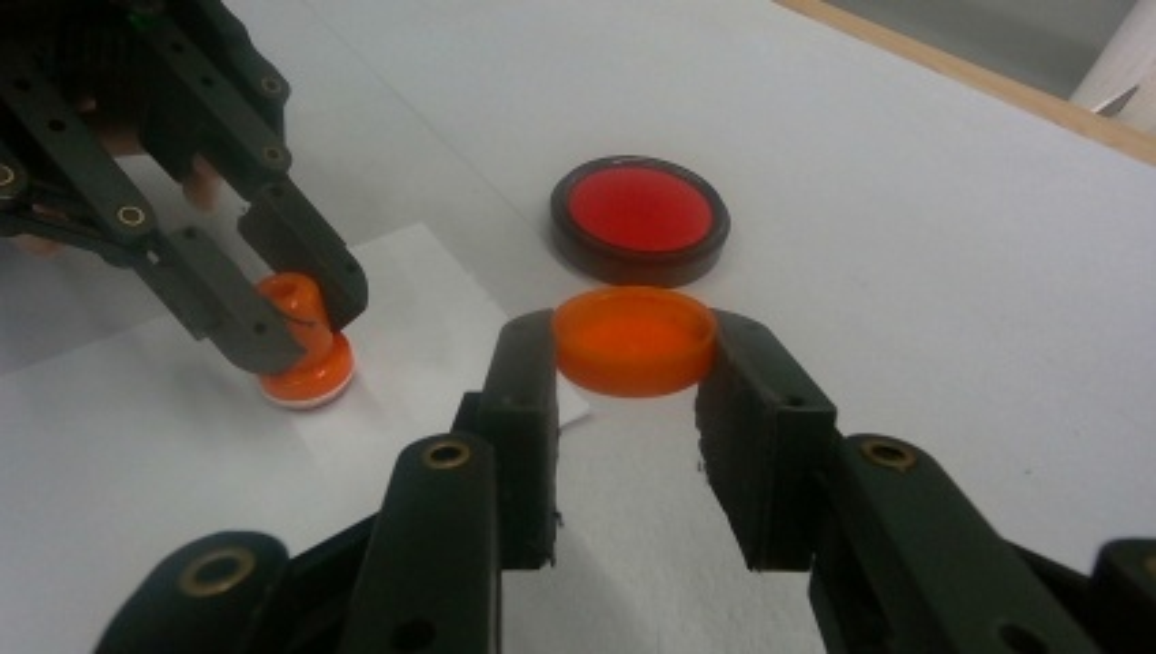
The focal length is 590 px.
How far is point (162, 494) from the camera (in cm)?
15.0
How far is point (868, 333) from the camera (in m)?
0.21
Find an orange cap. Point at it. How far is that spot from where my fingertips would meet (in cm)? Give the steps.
Where the fingertips would meet: at (623, 371), depth ≈ 11.2 cm
Orange cap: at (303, 388), depth ≈ 15.8 cm
Forward = object depth − fingertip depth = 15.8 − 11.2 = 4.6 cm
Right of the fingertips ≈ -8.2 cm
Down from the fingertips ≈ 0.8 cm
Total distance = √(forward² + right² + down²) = √(4.6² + (-8.2)² + 0.8²) = 9.4 cm
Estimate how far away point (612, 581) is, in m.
0.14
